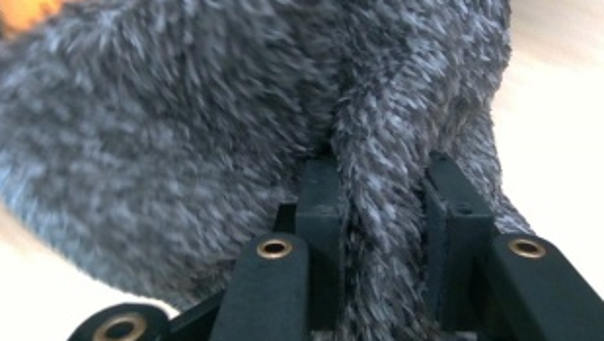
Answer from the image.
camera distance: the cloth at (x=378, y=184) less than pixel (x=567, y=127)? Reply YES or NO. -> YES
